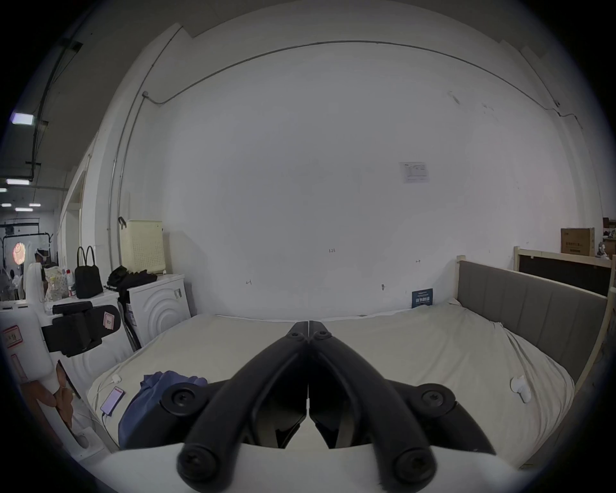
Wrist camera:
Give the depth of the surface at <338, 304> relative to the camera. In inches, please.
Approximately 48.6 inches.
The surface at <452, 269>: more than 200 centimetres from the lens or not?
No.
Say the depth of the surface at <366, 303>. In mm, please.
Estimated at 1207 millimetres.
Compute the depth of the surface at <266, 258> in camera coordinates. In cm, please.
It's roughly 130.5 centimetres from the lens.
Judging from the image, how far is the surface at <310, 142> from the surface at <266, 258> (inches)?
Approximately 36.4 inches.
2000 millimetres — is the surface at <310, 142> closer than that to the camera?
Yes.
